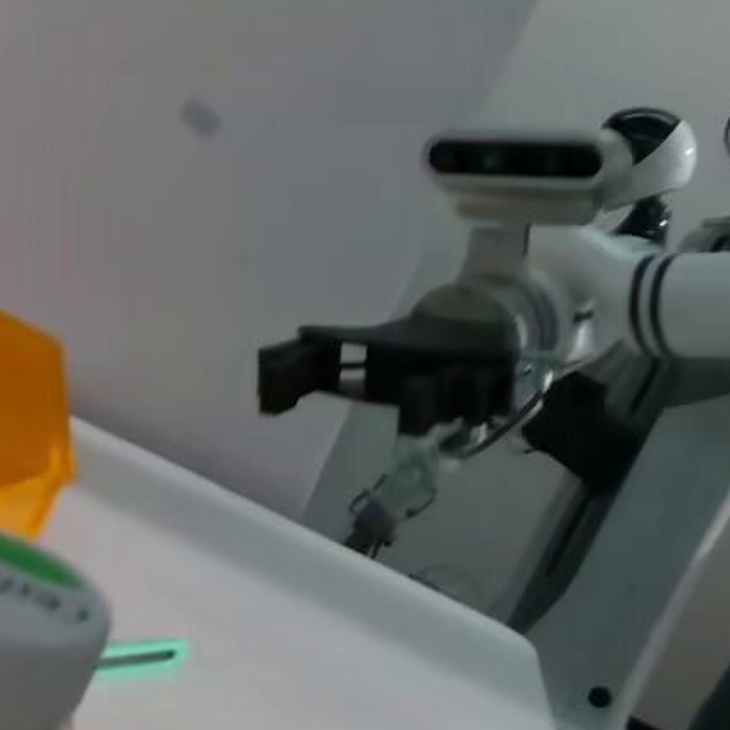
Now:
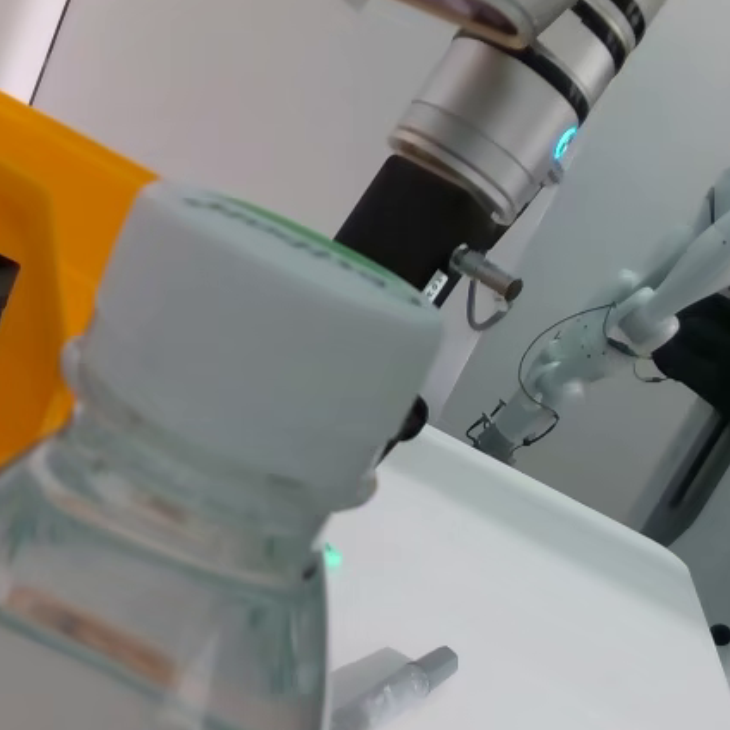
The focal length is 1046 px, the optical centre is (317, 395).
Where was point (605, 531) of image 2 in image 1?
[455, 619]
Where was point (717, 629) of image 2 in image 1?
[596, 692]
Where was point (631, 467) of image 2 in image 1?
[510, 536]
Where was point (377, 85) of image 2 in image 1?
[231, 203]
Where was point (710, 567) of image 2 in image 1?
[585, 632]
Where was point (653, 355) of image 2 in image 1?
[522, 430]
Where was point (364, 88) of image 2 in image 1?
[219, 206]
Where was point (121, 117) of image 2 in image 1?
out of view
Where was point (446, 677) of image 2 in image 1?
out of view
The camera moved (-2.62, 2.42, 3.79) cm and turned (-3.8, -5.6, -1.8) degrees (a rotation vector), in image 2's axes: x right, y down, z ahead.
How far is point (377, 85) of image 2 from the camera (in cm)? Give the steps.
Match in image 1: (231, 203)
Lens distortion: small
Corrected for the turn = (231, 203) rotated by (3.8, 5.6, 1.8) degrees = (340, 130)
Shift in y = 130 - 85 = 45 px
Pixels from centre = 130 - 395 = -265 px
Depth = (focal length * move down - pixels from centre * move ahead) / shift = (1046 * 2.42 - (-265) * 3.79) / 45 = (2531.32 - (-1004.35)) / 45 = 3535.67 / 45 = 78.6 cm
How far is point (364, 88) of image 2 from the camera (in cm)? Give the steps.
Match in image 1: (219, 206)
Lens distortion: small
Corrected for the turn = (219, 206) rotated by (3.8, 5.6, 1.8) degrees = (328, 133)
Shift in y = 133 - 88 = 45 px
Pixels from centre = 133 - 395 = -262 px
Depth = (focal length * move down - pixels from centre * move ahead) / shift = (1046 * 2.42 - (-262) * 3.79) / 45 = (2531.32 - (-992.98)) / 45 = 3524.3 / 45 = 78.3 cm
